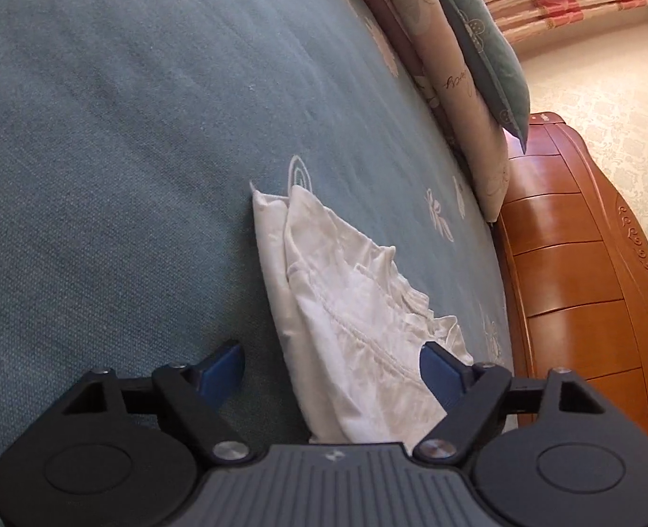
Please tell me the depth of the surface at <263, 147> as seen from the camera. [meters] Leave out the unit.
0.201
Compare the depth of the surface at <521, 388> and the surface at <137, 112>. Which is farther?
surface at <137, 112>
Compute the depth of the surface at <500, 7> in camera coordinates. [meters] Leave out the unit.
1.663
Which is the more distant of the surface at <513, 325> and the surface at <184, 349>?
surface at <513, 325>
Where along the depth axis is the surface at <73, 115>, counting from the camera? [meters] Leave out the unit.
0.102
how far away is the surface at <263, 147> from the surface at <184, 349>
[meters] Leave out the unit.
0.127
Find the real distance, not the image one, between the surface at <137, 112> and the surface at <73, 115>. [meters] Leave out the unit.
0.033
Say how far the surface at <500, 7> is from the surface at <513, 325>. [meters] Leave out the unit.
2.081
